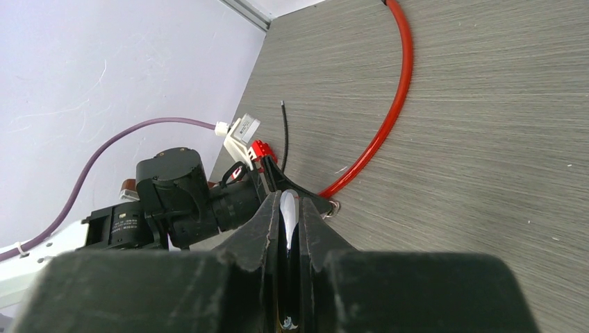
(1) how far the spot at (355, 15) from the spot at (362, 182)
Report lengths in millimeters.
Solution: That's roughly 319mm.
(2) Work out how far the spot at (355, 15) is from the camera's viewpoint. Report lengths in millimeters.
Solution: Somewhere near 536mm.
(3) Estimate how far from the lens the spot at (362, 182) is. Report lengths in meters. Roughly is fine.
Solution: I'd estimate 0.41m.
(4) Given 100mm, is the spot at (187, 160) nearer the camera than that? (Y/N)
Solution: N
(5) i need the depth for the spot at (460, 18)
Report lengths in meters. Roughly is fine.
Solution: Around 0.38m.
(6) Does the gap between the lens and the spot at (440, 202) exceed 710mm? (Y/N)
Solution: N
